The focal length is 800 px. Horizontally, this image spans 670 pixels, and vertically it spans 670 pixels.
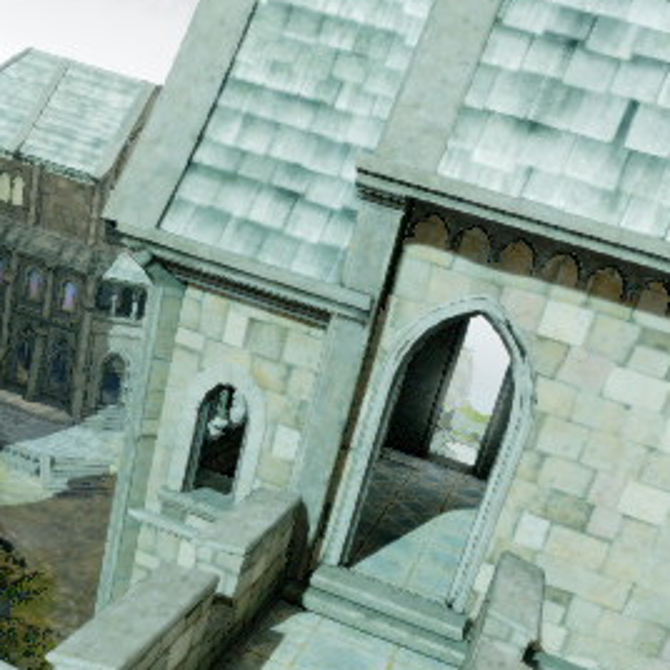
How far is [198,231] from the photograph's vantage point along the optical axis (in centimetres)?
1113

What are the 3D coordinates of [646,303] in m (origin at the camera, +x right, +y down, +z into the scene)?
(3.79, -0.31, 9.91)

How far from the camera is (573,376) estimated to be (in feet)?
33.6

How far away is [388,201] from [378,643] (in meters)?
5.80

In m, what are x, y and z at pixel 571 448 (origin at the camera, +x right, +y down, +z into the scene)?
(3.10, 1.53, 10.31)

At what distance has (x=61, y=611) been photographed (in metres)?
34.0

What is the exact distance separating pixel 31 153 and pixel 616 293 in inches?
1927

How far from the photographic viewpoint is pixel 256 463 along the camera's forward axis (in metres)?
11.6

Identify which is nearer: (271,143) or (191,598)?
(191,598)

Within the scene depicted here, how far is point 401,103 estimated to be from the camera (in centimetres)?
1019

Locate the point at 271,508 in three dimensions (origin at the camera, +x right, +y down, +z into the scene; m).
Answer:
(-0.83, 2.29, 10.20)

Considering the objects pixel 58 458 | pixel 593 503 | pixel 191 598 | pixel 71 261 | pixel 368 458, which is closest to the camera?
pixel 191 598

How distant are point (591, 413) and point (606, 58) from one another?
4.15 metres

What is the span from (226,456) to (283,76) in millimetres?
6736

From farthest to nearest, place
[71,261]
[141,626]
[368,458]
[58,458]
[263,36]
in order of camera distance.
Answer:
[71,261]
[58,458]
[263,36]
[368,458]
[141,626]

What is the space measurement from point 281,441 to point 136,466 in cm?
233

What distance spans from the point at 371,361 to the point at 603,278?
3.12 meters

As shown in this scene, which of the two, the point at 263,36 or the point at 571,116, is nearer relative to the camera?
the point at 571,116

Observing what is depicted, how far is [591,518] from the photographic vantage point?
10.3 m

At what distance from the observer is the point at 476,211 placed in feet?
32.0

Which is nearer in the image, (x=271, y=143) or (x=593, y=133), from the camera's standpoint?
(x=593, y=133)

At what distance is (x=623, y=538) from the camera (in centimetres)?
1023

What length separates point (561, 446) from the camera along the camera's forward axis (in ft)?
33.9
